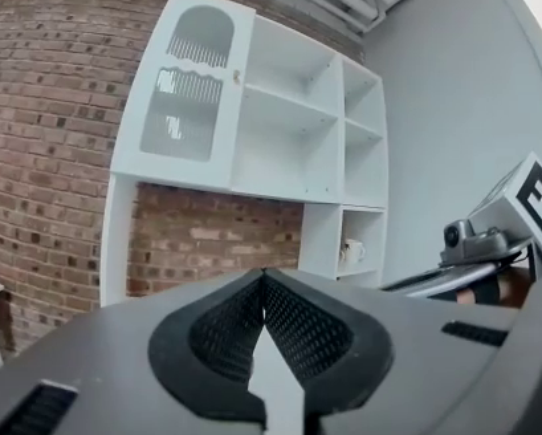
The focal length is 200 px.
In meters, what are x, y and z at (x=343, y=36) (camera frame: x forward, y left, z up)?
(1.081, -0.585, 1.335)

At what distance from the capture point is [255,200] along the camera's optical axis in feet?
2.918

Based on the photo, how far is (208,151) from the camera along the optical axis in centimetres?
47.3

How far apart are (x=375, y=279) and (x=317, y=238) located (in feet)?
1.112

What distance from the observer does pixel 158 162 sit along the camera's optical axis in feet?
1.389

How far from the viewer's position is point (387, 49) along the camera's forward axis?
0.996m

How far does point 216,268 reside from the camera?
84.8 cm

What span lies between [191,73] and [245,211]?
585 mm

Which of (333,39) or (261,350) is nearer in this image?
(261,350)

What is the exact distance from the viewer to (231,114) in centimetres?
48.1

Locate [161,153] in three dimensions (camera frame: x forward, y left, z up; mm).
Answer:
(425, 267, 147)

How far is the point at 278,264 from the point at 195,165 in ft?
2.198

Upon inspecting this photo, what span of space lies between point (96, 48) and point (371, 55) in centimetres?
177.4

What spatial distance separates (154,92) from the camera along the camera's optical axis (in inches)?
15.46

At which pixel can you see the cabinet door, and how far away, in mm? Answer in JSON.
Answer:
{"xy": [182, 89], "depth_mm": 423}

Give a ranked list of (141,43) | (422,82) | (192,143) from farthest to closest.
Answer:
(422,82)
(141,43)
(192,143)

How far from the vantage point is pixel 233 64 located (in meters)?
0.466

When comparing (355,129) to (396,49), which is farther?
(396,49)
